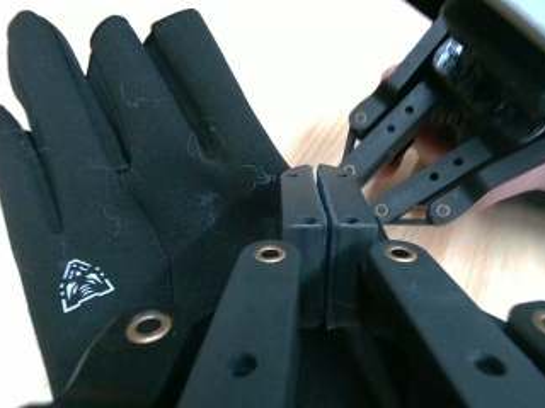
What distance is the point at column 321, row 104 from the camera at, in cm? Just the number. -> 24.6
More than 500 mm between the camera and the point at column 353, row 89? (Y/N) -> N
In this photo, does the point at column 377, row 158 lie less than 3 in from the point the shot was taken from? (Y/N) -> N
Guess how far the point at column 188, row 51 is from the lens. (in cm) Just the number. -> 20.7
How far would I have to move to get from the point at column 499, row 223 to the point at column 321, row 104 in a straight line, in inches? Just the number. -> 5.8
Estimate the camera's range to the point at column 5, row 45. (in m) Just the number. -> 0.191
